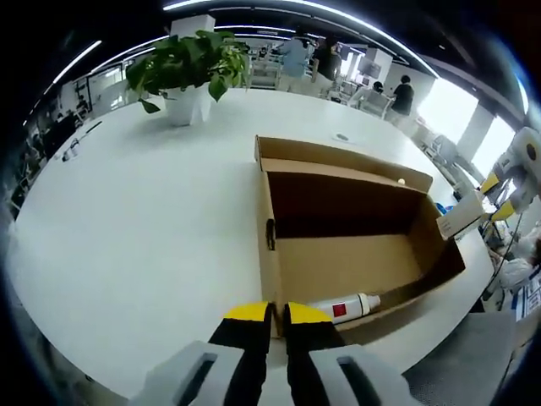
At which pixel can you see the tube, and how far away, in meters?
(347, 306), 0.164 meters

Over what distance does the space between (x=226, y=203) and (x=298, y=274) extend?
0.148 metres

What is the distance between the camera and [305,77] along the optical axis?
6.814ft

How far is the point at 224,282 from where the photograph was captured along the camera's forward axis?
0.625 ft

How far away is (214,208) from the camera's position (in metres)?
0.253

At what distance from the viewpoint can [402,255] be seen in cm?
25.2

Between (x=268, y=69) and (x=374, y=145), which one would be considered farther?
(x=268, y=69)

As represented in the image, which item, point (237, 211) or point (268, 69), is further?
point (268, 69)

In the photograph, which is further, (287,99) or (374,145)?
(287,99)

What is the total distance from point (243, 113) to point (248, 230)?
1.496 feet

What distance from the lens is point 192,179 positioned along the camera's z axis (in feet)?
0.927

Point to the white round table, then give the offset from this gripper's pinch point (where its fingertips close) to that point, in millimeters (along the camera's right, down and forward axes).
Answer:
(135,211), offset (-232, -64, 98)

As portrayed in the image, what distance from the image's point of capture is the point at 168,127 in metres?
0.404

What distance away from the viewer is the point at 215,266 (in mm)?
201

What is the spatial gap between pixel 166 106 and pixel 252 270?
501 millimetres

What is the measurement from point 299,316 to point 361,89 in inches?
114.38

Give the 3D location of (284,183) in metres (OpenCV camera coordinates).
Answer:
(0.006, -0.039, 0.184)

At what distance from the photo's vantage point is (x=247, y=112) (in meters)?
0.518

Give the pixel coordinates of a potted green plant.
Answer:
(188,68)

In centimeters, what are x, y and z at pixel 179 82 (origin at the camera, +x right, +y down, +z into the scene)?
(-23.2, -32.2, 27.2)
